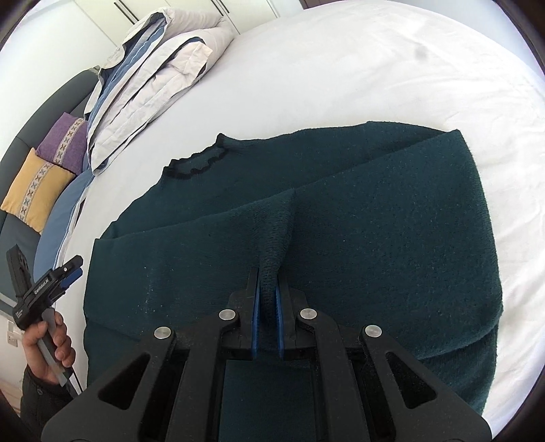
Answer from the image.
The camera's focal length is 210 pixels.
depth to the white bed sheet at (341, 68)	24.1 cm
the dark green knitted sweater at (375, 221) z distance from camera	12.4 cm
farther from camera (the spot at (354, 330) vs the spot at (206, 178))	the spot at (206, 178)
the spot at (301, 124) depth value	21.2 cm
